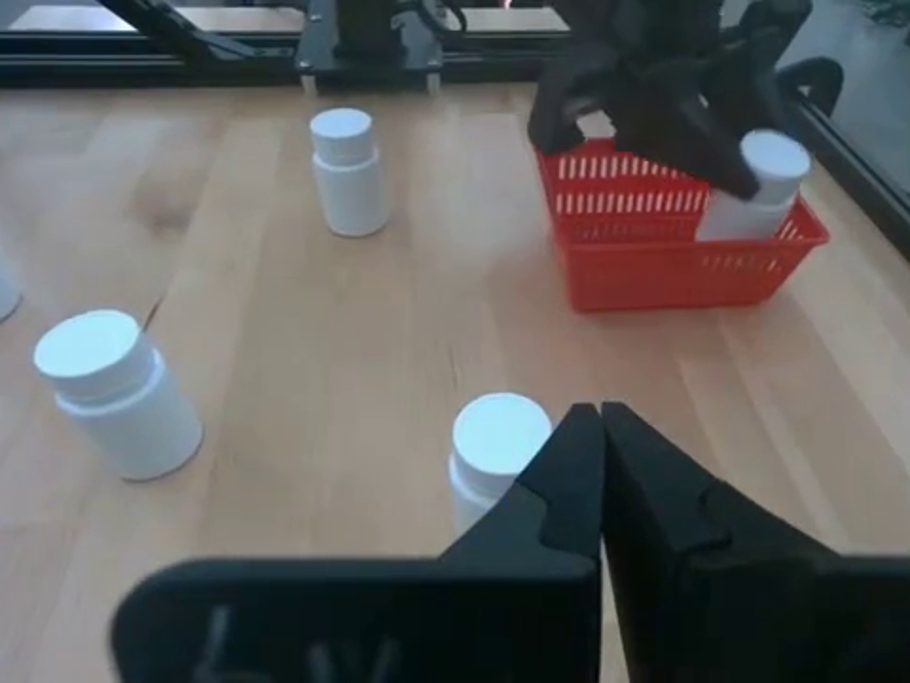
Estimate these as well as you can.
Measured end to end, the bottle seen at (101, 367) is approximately 7.7 centimetres.
